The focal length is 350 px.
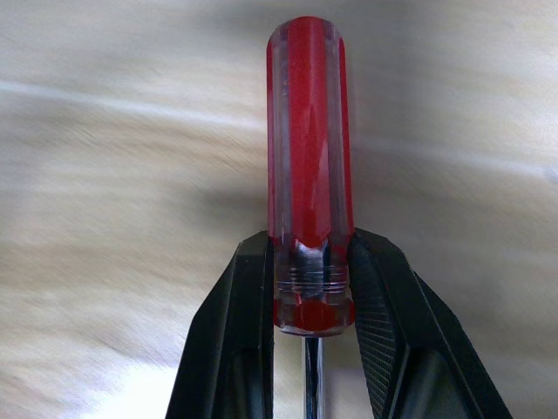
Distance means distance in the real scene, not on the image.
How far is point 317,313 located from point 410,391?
30 millimetres

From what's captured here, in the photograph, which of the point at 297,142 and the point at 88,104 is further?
the point at 88,104

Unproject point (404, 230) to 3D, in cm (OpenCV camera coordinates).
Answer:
(4.0, 0.6, 10.9)

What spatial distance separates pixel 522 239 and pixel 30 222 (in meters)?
0.159

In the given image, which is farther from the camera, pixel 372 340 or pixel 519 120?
pixel 519 120

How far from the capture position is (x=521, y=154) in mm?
117

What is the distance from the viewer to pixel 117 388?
0.101 meters

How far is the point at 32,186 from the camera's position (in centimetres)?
10.8

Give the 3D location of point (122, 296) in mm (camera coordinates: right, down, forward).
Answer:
(-48, 26, 104)

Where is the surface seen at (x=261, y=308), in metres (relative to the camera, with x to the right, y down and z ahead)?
(-0.003, 0.019, 0.066)

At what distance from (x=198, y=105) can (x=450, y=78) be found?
8.7cm

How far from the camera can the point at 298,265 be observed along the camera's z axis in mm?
89

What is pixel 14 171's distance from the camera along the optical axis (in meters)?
0.108

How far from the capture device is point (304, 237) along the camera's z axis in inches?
3.50

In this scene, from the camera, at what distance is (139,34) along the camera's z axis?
0.115m

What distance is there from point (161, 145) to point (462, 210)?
0.331ft

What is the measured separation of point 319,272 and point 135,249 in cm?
5.8

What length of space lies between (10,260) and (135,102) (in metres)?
0.063

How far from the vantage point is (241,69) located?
0.116 m

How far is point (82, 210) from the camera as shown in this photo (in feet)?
0.352

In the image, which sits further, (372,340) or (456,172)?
(456,172)
